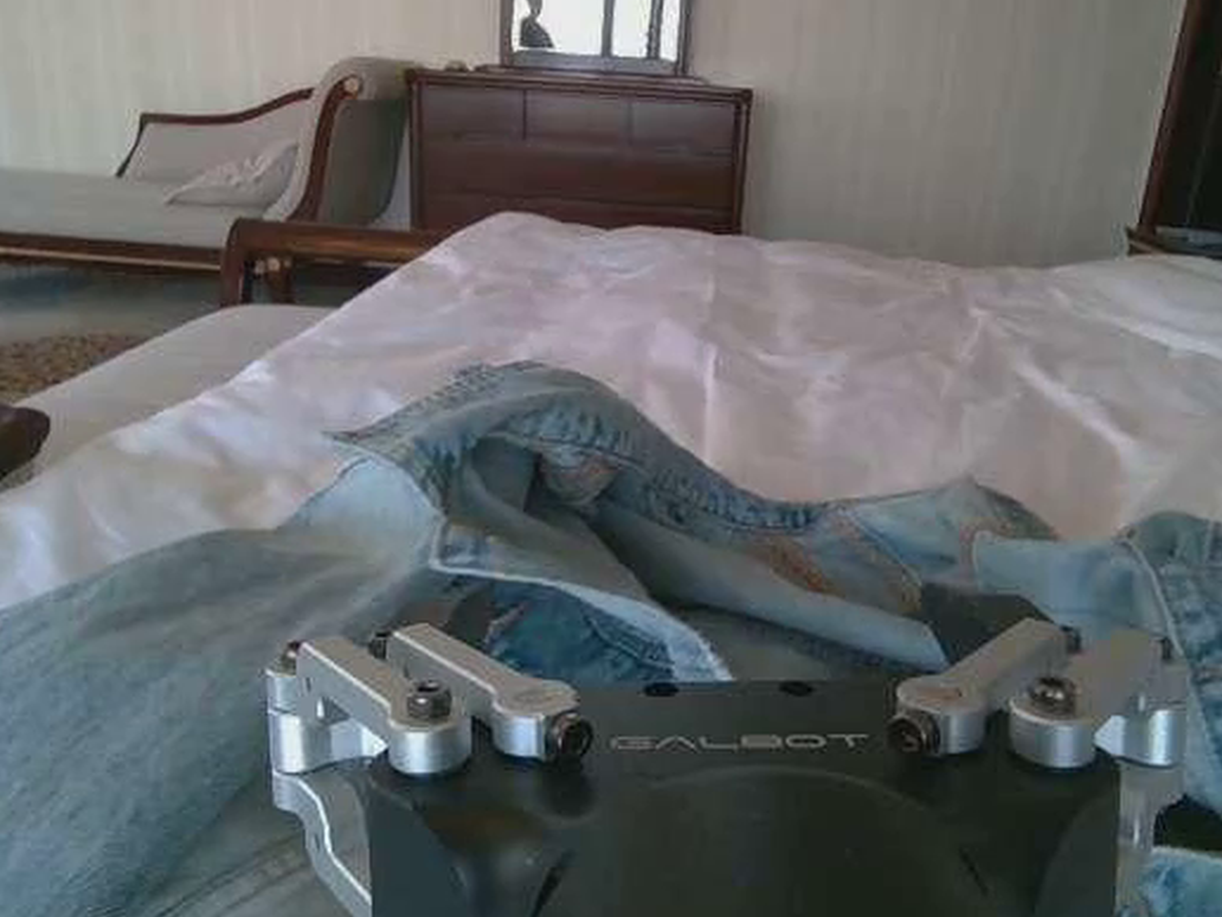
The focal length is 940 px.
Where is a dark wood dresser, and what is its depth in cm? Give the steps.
Location: (600, 150)
Endpoints: (410, 151), (744, 151)
Size in pixels = 744 - 410 = 334 px
Physical size: about 113.7 cm
Depth = focal length * physical size / size in pixels = 940 * 113.7 / 334 = 320.0 cm
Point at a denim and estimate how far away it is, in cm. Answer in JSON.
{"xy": [84, 730], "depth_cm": 25.4}
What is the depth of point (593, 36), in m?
3.476
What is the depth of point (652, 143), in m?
3.141
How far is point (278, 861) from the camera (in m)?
0.224
